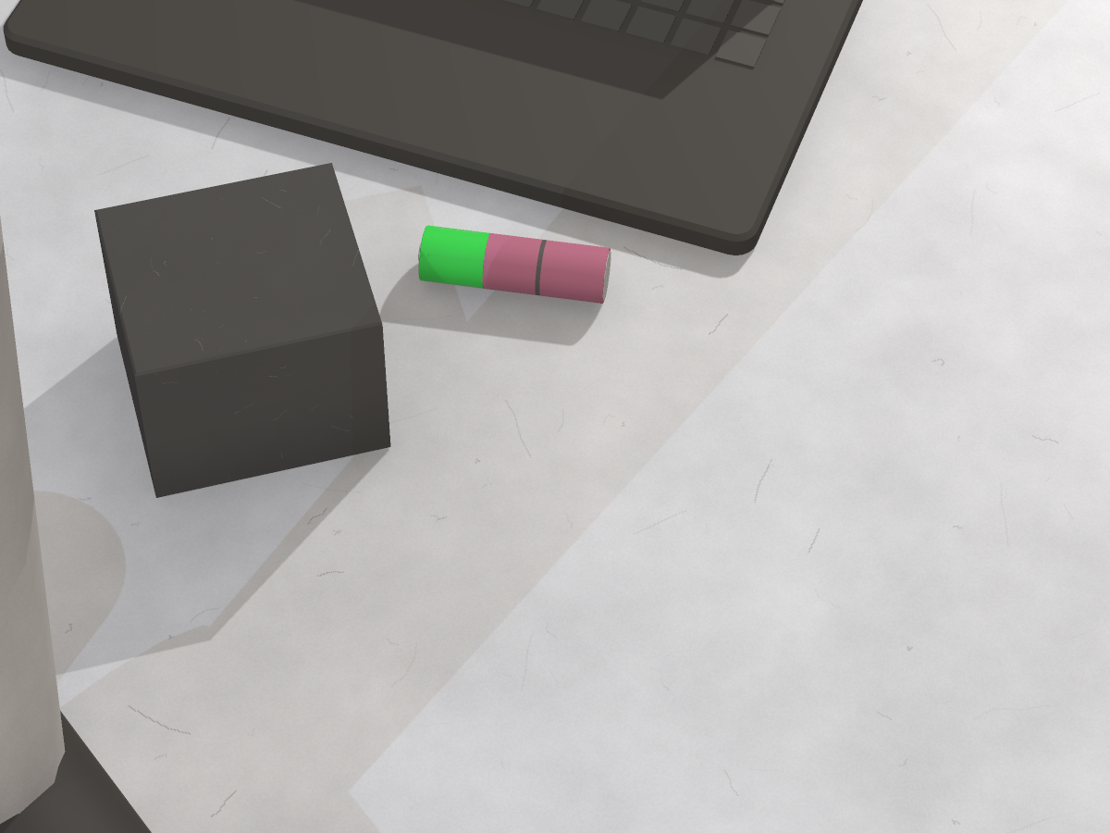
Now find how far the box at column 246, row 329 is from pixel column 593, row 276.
0.148 metres

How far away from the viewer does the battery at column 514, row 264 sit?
1.088 metres

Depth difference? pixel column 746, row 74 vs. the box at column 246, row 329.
0.157 metres

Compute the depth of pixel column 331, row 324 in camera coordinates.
1.001 metres

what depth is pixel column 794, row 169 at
1.142 metres

